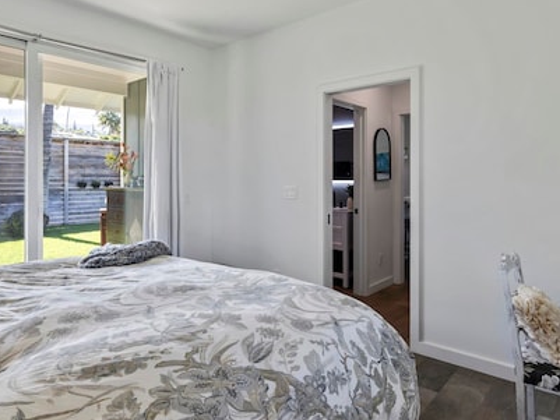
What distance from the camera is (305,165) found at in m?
3.76

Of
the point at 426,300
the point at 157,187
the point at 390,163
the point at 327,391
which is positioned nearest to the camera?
the point at 327,391

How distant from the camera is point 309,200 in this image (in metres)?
3.77

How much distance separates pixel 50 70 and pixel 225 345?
3.06m

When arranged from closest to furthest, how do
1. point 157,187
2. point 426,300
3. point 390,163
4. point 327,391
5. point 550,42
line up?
1. point 327,391
2. point 550,42
3. point 426,300
4. point 157,187
5. point 390,163

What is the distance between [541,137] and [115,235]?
11.2ft

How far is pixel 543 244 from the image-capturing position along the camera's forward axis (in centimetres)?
262

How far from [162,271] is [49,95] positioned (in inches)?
82.4

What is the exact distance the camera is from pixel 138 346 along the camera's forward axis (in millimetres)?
1086

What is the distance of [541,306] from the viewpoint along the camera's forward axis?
177cm

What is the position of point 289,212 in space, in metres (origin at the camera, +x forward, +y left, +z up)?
(3.91, -0.08, -0.03)

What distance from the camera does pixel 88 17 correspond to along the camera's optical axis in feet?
10.7

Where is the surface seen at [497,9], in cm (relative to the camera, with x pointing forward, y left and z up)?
(271, -141, 132)

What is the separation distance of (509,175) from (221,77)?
9.63 ft

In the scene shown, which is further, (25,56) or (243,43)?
(243,43)

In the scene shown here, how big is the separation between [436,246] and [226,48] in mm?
2911

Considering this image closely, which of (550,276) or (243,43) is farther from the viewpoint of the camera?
(243,43)

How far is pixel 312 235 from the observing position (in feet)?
12.3

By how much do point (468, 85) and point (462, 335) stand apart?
1.74m

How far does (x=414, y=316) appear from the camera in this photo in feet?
10.3

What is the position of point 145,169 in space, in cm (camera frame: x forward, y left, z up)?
(371, 126, 38)

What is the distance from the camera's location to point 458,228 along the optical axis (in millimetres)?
2934

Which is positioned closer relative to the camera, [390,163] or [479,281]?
[479,281]
